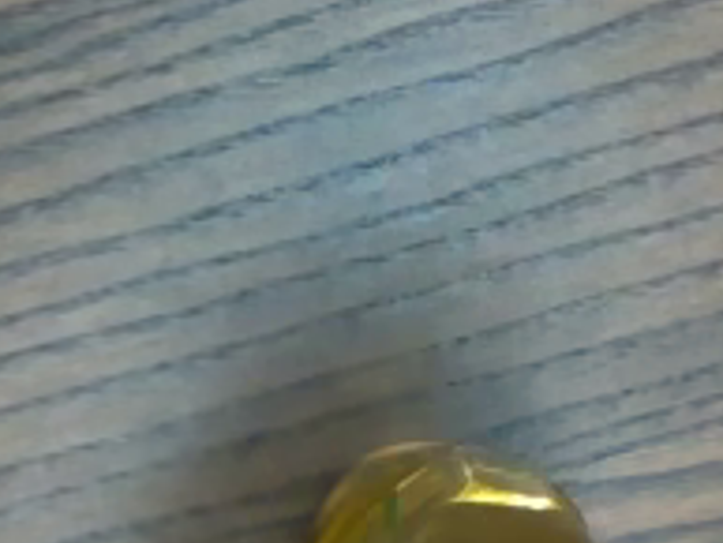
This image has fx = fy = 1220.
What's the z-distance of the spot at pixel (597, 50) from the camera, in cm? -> About 20.6 cm.
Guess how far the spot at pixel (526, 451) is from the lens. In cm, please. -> The spot at pixel (526, 451) sits about 20.1 cm away.
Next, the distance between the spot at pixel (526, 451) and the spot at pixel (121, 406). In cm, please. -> 6.6 cm
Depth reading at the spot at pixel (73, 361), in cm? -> That's 20.1 cm.
